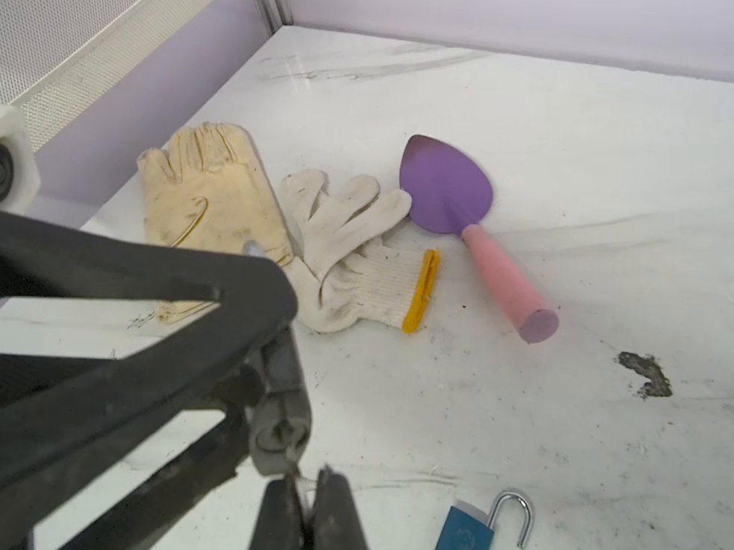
Query: Which of these is closer to the viewer: the scuffed marble-look tabletop at (679, 247) or the purple trowel at (446, 190)?
(A) the scuffed marble-look tabletop
(B) the purple trowel
Result: (A) the scuffed marble-look tabletop
Query: Which of these is closer to the viewer: the spot at (290, 70) or the spot at (642, 252)?
(A) the spot at (642, 252)
(B) the spot at (290, 70)
Result: (A) the spot at (642, 252)
Query: Which of these is closer to the viewer: the spot at (635, 531) or the spot at (628, 166)?
(A) the spot at (628, 166)
(B) the spot at (635, 531)
Result: (B) the spot at (635, 531)
Query: Which of these is closer to the viewer: the spot at (480, 464) or the spot at (369, 56)?
(A) the spot at (480, 464)
(B) the spot at (369, 56)
Result: (A) the spot at (480, 464)
Query: What is the depth value of the spot at (452, 371)?
(A) 0.565 metres
(B) 0.229 metres
(C) 0.359 metres
Result: (C) 0.359 metres
